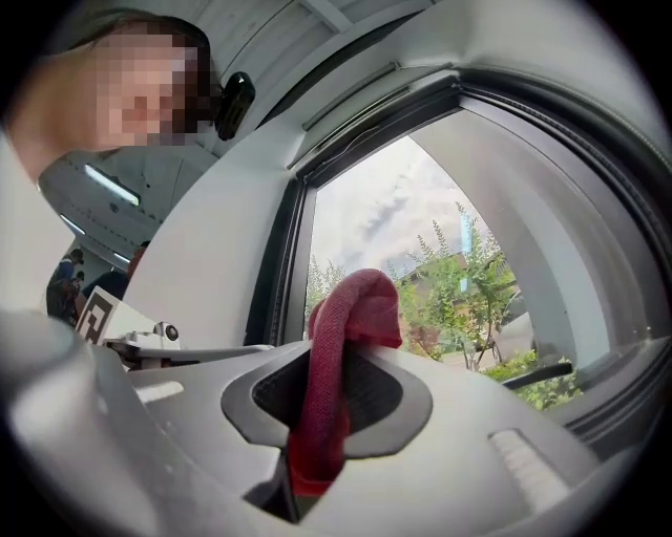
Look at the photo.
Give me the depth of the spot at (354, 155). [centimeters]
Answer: about 51.3 cm
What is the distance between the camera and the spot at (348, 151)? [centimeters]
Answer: about 48.2 cm
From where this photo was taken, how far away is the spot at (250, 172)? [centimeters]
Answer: about 42.4 cm
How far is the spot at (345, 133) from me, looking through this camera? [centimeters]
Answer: about 45.0 cm
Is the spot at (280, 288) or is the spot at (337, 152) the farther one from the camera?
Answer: the spot at (337, 152)
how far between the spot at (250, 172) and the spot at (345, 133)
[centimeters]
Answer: about 34.4 cm
